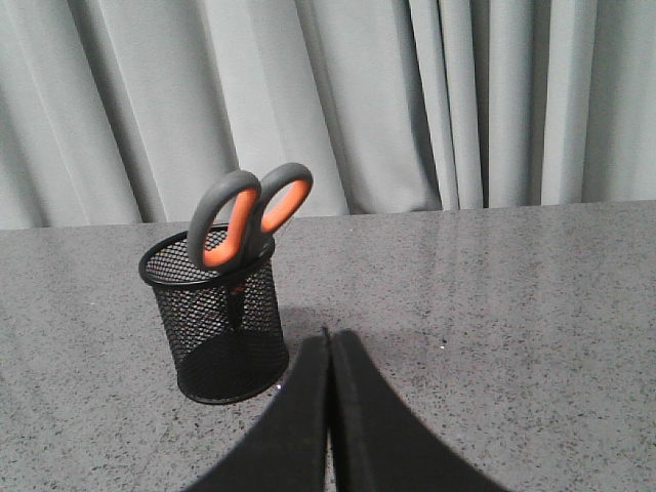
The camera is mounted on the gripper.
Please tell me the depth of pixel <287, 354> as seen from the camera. about 373 mm
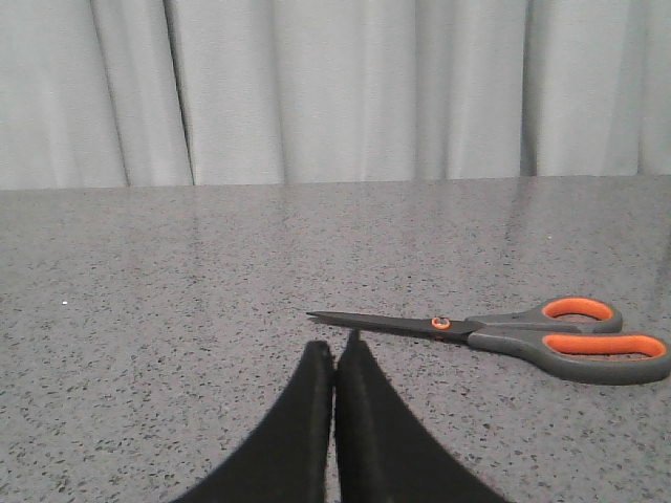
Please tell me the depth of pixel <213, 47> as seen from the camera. about 545 mm
